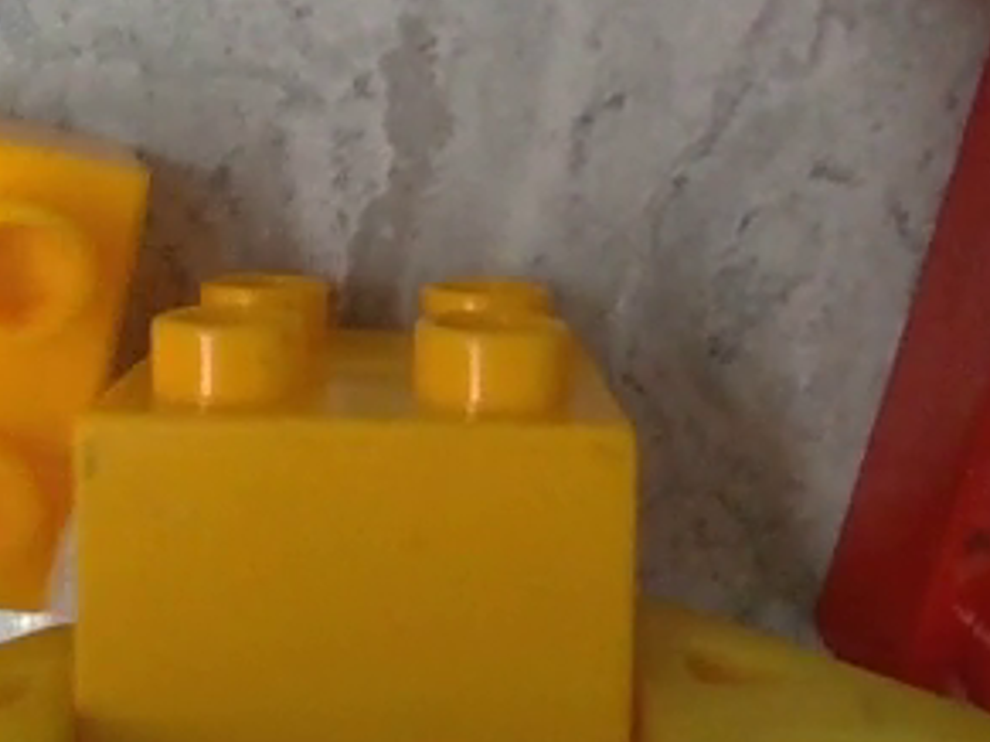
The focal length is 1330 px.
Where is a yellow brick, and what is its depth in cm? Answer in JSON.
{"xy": [355, 519], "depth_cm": 7.5}
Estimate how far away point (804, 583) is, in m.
0.103
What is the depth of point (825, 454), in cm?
10.2
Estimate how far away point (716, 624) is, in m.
0.086
